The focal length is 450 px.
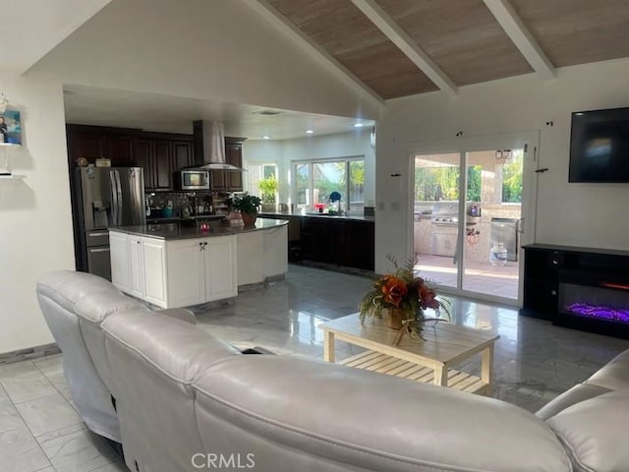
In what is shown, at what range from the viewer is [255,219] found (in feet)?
21.1

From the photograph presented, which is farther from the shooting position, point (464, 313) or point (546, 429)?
point (464, 313)

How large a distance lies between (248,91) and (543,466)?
4961 millimetres

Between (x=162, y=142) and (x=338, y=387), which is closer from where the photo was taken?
(x=338, y=387)

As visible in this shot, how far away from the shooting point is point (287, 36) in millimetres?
5512

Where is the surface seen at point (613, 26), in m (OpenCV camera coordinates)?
(2.70, -1.89, 4.06)

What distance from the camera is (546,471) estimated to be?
0.77 meters

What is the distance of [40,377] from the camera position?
3.52 metres

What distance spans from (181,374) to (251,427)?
1.08 feet

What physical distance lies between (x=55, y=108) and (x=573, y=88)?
16.8 feet

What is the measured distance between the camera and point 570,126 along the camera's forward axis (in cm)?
486

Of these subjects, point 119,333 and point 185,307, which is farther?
point 185,307

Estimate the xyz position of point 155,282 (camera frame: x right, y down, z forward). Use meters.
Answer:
(-1.77, 0.52, 5.00)

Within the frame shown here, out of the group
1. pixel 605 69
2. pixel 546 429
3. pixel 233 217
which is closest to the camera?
pixel 546 429

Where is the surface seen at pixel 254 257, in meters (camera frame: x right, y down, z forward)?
(-0.84, 0.29, 6.24)

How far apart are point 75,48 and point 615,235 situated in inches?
217

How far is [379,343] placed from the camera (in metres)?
2.80

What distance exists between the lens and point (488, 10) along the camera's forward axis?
426 centimetres

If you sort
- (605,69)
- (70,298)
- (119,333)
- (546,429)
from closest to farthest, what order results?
(546,429) → (119,333) → (70,298) → (605,69)

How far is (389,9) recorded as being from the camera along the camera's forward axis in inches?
181

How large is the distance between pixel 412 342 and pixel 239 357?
1.78 meters

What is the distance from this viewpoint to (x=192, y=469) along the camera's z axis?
1.41m

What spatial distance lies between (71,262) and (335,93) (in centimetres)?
389
